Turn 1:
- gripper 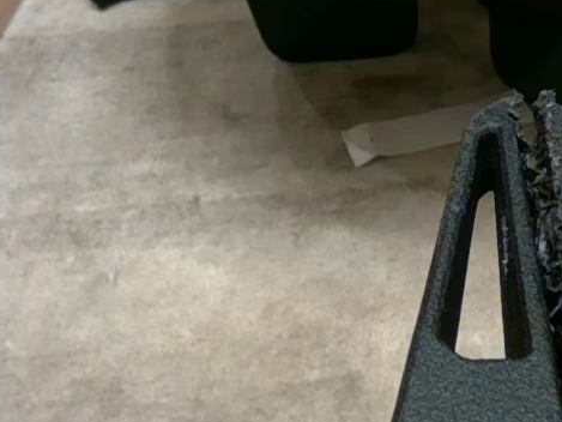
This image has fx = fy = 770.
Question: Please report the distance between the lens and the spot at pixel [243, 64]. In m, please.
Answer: Approx. 1.27 m.

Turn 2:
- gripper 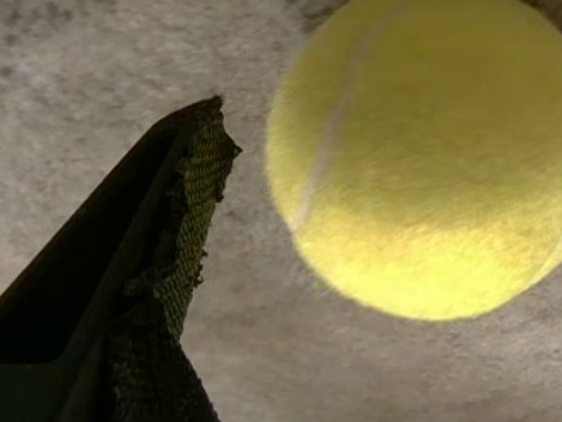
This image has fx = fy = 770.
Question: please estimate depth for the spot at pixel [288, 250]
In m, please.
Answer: Approx. 0.26 m.

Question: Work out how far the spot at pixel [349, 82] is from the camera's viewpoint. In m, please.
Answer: Approx. 0.13 m.

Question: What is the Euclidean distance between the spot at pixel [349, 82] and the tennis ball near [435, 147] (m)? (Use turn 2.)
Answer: Approx. 0.02 m.

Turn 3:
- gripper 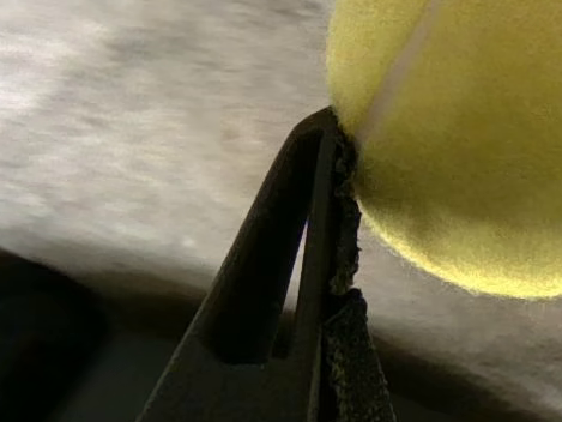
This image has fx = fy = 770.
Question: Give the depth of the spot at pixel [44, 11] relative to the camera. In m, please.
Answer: Approx. 0.31 m.

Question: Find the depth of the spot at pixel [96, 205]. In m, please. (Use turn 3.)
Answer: Approx. 0.47 m.

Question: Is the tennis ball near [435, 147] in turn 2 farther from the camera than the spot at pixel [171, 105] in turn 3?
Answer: No.

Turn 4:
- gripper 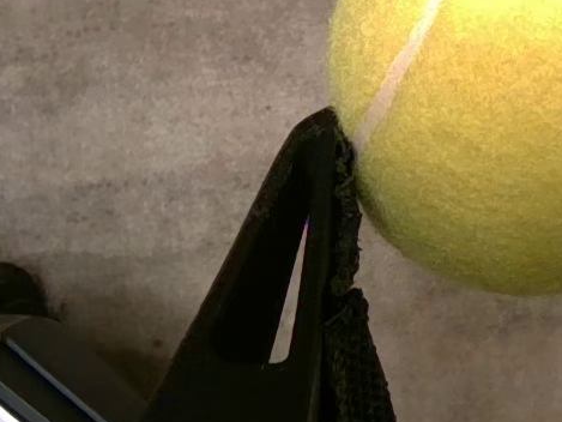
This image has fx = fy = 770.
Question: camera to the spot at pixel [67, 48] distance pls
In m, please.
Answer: Approx. 0.59 m.

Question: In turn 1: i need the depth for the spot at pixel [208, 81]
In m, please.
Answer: Approx. 1.25 m.

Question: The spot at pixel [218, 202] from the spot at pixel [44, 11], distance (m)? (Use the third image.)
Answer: Approx. 0.15 m.

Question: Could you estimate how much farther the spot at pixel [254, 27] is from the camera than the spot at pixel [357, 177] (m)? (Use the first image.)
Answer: Approx. 0.29 m.

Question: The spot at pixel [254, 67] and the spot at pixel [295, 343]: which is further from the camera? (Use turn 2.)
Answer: The spot at pixel [295, 343].

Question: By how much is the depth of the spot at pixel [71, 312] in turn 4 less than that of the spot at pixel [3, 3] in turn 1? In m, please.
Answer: 0.90 m.

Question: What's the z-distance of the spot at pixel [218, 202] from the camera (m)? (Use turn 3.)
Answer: Approx. 0.42 m.

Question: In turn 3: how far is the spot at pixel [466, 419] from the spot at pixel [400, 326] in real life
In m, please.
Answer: Approx. 0.22 m.

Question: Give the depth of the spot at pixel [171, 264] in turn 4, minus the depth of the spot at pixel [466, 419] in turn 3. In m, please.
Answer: -0.10 m.

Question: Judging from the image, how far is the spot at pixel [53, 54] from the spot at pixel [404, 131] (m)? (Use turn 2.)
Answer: Approx. 0.10 m.

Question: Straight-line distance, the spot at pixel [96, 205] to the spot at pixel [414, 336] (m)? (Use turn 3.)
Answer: Approx. 0.22 m.

